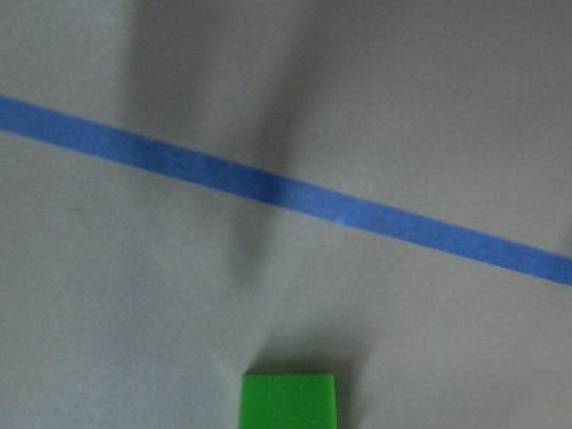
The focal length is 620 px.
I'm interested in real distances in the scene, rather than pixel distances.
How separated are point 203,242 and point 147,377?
66 mm

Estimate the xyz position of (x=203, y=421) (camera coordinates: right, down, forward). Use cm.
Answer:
(-3.0, 7.6, 23.2)

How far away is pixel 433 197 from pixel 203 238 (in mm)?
65

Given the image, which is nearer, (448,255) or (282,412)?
(448,255)

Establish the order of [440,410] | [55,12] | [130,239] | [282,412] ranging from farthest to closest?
[440,410]
[282,412]
[130,239]
[55,12]

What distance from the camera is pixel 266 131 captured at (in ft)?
0.500

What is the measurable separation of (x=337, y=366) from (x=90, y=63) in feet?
0.413

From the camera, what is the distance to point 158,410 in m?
0.228

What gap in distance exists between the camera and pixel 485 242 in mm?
173

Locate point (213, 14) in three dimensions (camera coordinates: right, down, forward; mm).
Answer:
(-16, -44, 134)

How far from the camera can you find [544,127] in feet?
0.489

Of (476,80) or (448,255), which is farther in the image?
(448,255)

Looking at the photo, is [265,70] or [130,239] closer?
[265,70]

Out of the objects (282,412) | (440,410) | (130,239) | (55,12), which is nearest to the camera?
(55,12)

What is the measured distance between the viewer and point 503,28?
134 mm

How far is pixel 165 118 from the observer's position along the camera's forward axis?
0.151m

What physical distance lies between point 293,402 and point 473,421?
2.92 inches

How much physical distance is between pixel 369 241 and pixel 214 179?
47 millimetres

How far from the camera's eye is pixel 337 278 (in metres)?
0.184

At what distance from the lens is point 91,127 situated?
0.153 metres

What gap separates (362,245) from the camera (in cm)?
17.5

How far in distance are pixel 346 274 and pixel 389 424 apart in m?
0.080

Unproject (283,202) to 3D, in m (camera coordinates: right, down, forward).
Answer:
(0.000, -0.003, 0.166)
